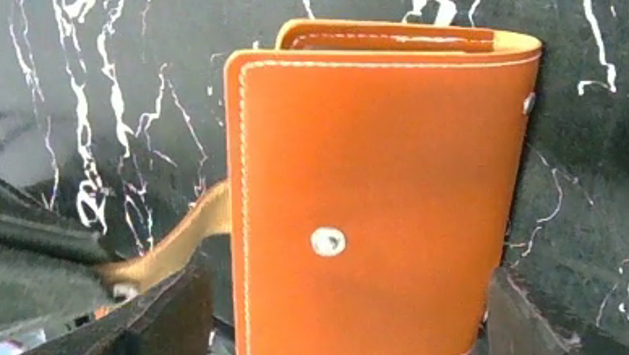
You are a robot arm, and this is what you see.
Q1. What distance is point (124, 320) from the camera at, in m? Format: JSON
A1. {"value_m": 0.111}

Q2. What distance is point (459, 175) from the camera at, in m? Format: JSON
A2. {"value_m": 0.186}

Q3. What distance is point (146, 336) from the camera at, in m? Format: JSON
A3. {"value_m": 0.108}

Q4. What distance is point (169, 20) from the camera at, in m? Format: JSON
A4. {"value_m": 0.291}

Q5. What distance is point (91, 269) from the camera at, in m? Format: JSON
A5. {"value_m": 0.163}

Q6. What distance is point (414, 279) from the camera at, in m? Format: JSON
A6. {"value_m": 0.200}

